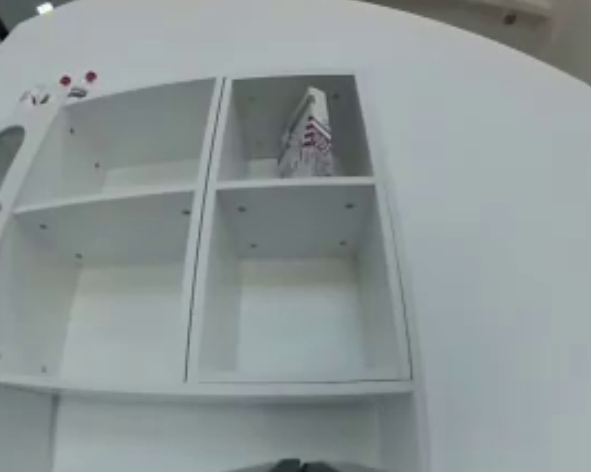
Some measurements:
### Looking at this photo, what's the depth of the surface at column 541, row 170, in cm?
90.2 centimetres.

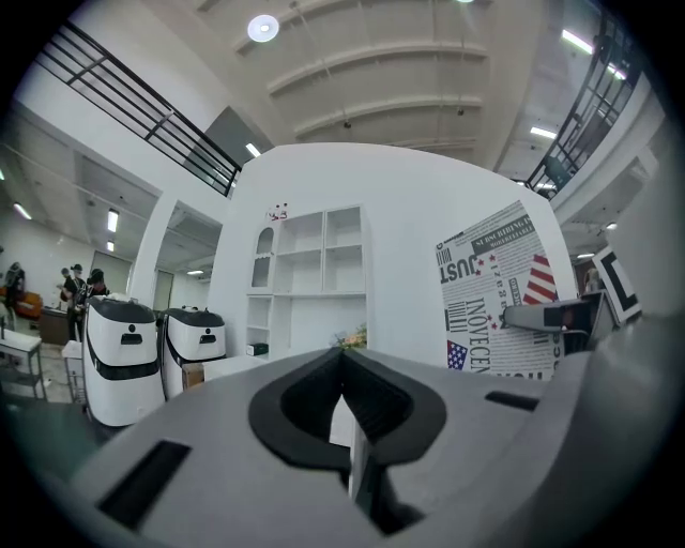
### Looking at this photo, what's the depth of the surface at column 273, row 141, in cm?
340.1 centimetres.

